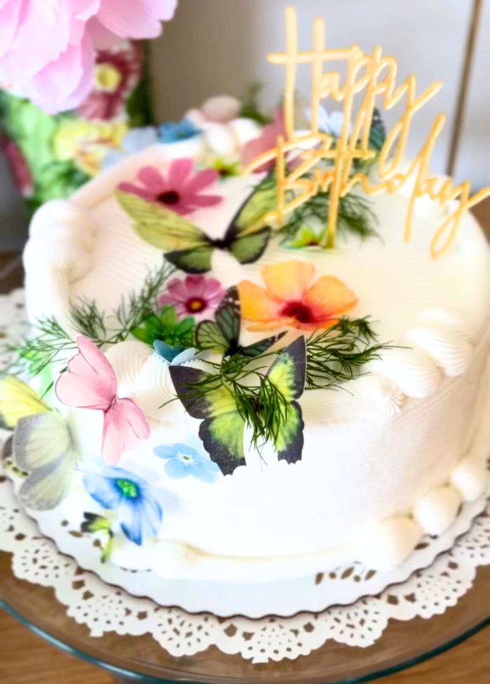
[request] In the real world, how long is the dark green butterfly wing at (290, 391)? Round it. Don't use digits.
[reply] five centimetres
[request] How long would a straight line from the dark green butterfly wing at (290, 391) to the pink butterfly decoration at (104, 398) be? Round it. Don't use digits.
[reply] eight centimetres
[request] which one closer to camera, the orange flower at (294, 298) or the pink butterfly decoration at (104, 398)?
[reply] the pink butterfly decoration
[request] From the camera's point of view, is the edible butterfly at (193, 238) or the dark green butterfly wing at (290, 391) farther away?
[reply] the edible butterfly
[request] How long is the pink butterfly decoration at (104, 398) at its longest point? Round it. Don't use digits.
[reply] five centimetres
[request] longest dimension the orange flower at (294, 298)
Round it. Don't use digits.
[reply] six centimetres
